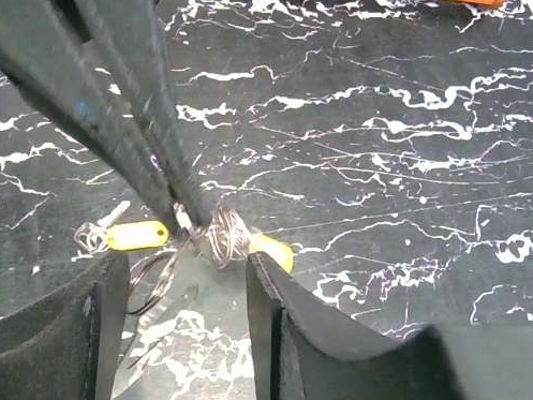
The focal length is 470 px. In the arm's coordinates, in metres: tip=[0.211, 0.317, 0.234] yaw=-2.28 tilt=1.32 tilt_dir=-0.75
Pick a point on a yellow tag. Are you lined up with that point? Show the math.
Yellow tag: at (141, 235)
Where the gripper would land, going straight down: (185, 260)
Gap right in the image ≈ -0.011 m
Gap up in the image ≈ 0.091 m
Image right, in the arm's axes = (cos(yaw), sin(yaw)) = (cos(-2.28), sin(-2.28)) = (-0.651, -0.759)
Image up, in the arm's axes = (-sin(yaw), cos(yaw)) = (0.759, -0.651)
Move = gap right * image right + gap up * image up = -0.011 * (-0.651, -0.759) + 0.091 * (0.759, -0.651) = (0.076, -0.051) m
New position = tip + move = (0.211, 0.317) + (0.076, -0.051) = (0.287, 0.266) m
Length of the move = sqrt(0.076^2 + (-0.051)^2) = 0.092 m
Lined up (within 0.02 m)? 0.092 >= 0.02, so no
